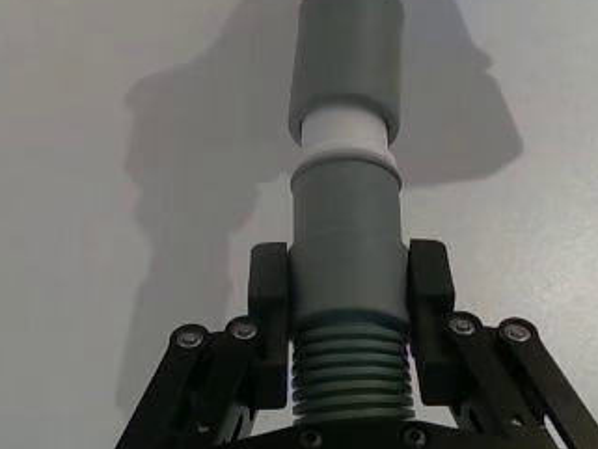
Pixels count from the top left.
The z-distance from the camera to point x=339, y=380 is 0.16 metres.
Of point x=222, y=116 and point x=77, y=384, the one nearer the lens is point x=77, y=384.
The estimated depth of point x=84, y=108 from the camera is 0.29 metres.
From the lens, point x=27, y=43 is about 0.30 metres away.
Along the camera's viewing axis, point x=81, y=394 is 0.23 metres out.
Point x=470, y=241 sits 0.27 metres from the camera.
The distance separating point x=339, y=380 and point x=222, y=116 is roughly 0.17 metres.
